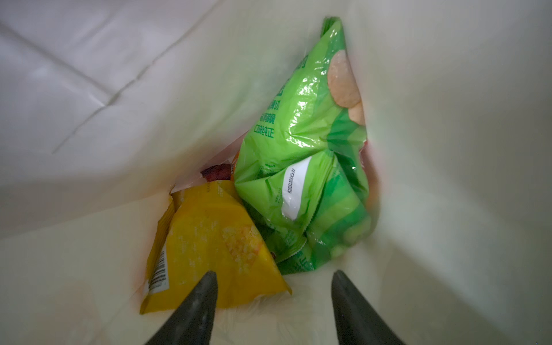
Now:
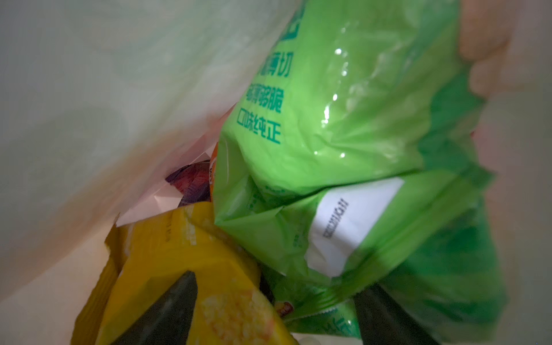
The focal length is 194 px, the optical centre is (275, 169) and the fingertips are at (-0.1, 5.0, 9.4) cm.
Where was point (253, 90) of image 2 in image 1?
[263, 116]
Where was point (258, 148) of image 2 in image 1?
[263, 142]
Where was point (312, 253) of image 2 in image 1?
[284, 204]
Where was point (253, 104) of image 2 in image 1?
[262, 121]
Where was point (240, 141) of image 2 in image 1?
[255, 140]
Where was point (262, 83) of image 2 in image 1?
[267, 112]
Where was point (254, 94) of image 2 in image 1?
[263, 117]
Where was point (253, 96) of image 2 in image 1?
[263, 118]
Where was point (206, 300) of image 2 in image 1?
[225, 228]
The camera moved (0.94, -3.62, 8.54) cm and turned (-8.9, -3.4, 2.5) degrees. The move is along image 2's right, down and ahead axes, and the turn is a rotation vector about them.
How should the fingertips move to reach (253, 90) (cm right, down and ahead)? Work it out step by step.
In image 1: (263, 116)
Lens distortion: small, but non-square pixels can throw off triangulation
Depth ≈ 8.0 cm
Right of the camera ≈ -0.9 cm
Down from the camera ≈ -3.1 cm
Offset = (right, down, depth) - fingertips = (-0.9, -3.1, 8.0) - (-0.1, 5.0, 9.4) = (-0.8, -8.1, -1.4) cm
If I closed now, would that point be between the fingertips? no
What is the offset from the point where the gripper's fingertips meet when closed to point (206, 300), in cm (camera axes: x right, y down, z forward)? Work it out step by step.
In image 1: (225, 228)
Lens distortion: small
Without the rotation = (225, 228) rotated by (8.9, 3.4, -2.5) degrees = (240, 198)
Parallax in y = 198 - 300 = -102 px
Pixels from centre = 198 - 169 = 29 px
Depth = (focal length × move down - pixels from centre × move ahead) / parallax = (194 × (-3.62) - 29 × 8.54) / (-102) = (-702.28 - 247.66) / (-102) = -949.94 / (-102) = 9.3 cm
Right of the camera ≈ -3.3 cm
Down from the camera ≈ 5.9 cm
Offset = (right, down, depth) - fingertips = (-3.3, 5.9, 9.3) - (-0.1, 5.0, 9.4) = (-3.2, 0.9, -0.1) cm
If I closed now, would that point be between the fingertips? maybe
